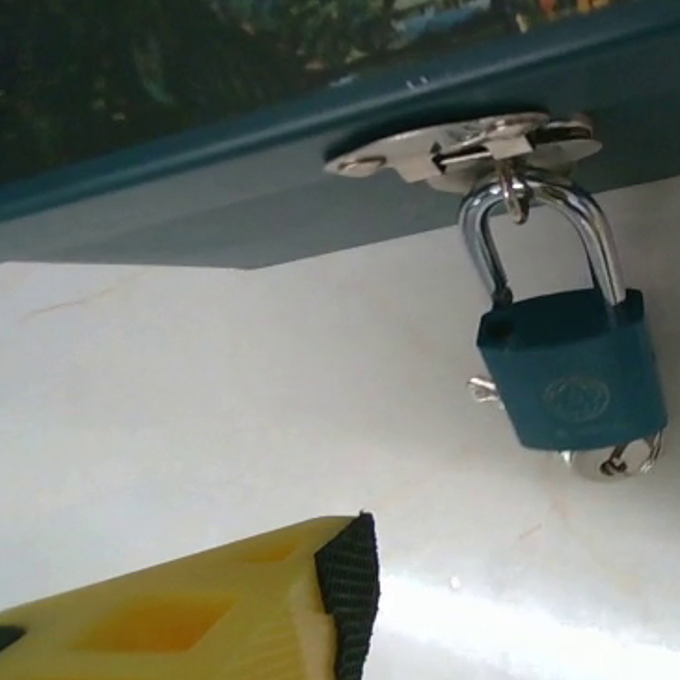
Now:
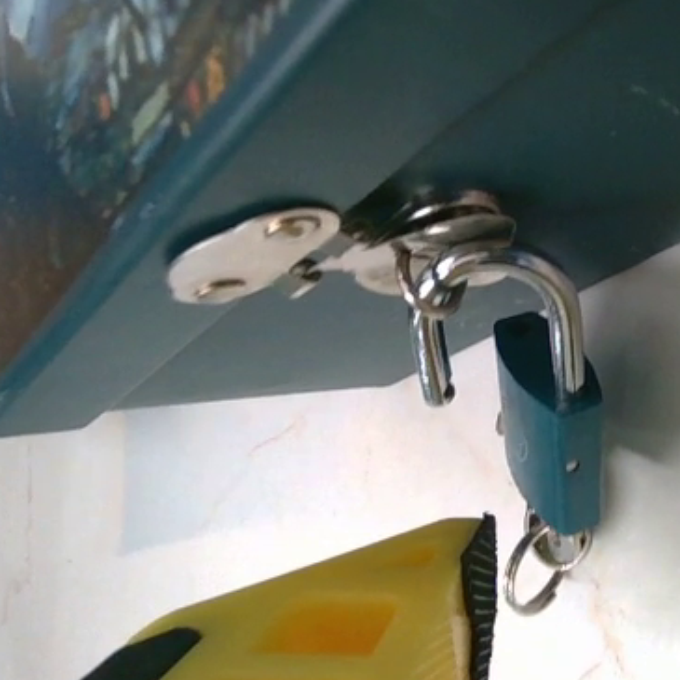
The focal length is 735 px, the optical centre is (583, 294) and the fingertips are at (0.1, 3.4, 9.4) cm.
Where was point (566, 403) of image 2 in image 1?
[615, 318]
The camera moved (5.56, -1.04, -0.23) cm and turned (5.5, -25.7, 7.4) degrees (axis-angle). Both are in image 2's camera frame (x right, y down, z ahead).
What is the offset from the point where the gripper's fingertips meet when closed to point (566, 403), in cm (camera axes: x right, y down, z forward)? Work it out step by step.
Same point in image 1: (615, 318)
Lens distortion: small
With the camera's turn undone = (615, 318) rotated by (-5.5, 25.7, -7.4) degrees = (987, 370)
Disparity in x = 987 - 566 = 421 px
Pixels from centre = 987 - 583 = 404 px
Depth = (focal length · move right - pixels from centre · move ahead) / disparity = (735 · 5.56 - 404 · (-0.23)) / 421 = (4086.6 - (-92.92)) / 421 = 4179.52 / 421 = 9.9 cm
Right of the camera = (x - centre x) · depth / focal length = (566 - 583) · 9.9 / 735 = -0.2 cm
Down from the camera = (y - centre y) · depth / focal length = (403 - 294) · 9.9 / 735 = 1.5 cm
Offset = (right, down, depth) - fingertips = (-0.2, 1.5, 9.9) - (0.1, 3.4, 9.4) = (-0.3, -1.9, 0.5) cm
Between the fingers? maybe
